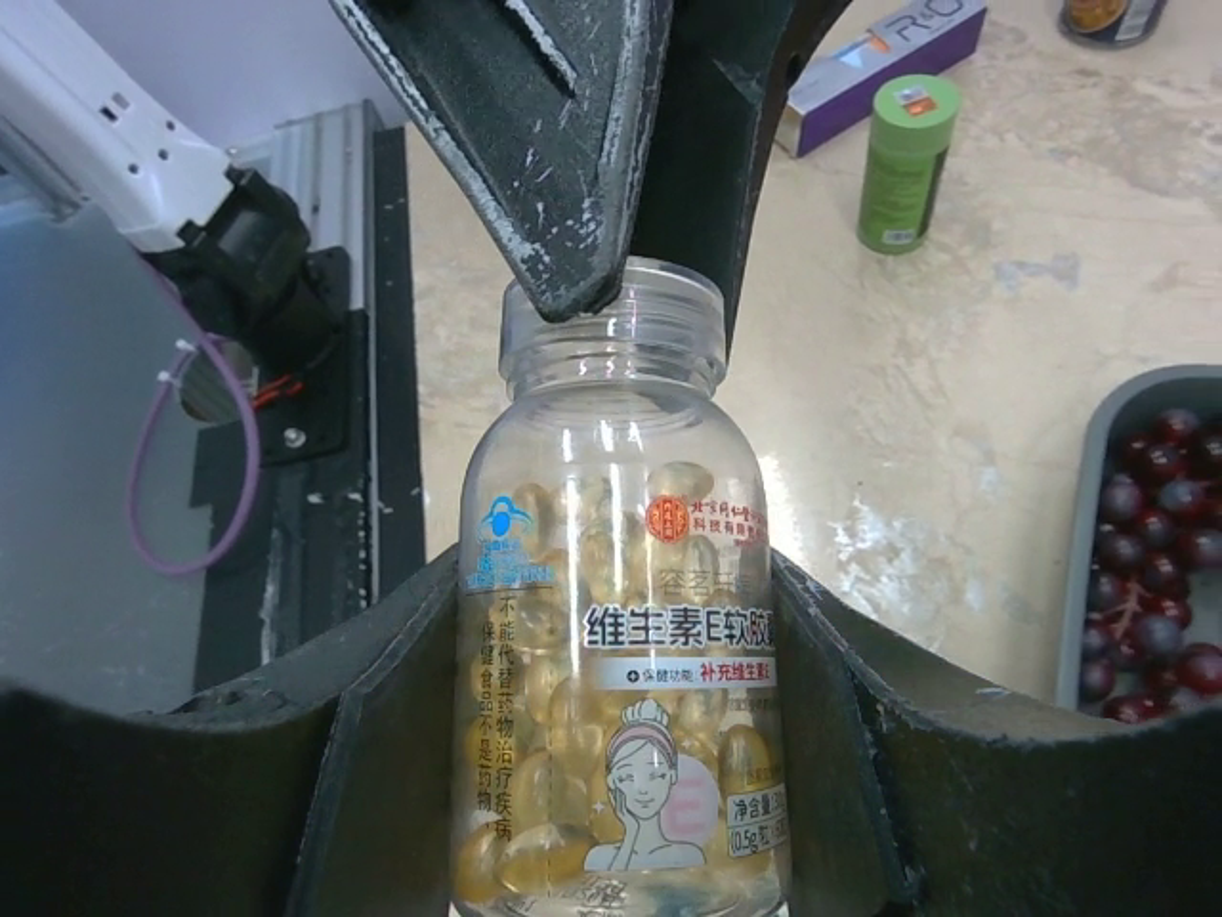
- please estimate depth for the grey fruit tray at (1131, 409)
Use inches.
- Somewhere near 15.3 inches.
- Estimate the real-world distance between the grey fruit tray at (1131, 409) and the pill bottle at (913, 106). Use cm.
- roughly 21.6 centimeters
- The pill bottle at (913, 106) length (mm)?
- I'd put the pill bottle at (913, 106) at 112 millimeters.
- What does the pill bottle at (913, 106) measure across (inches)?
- 1.9 inches wide.
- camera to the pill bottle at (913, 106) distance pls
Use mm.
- Approximately 447 millimeters.
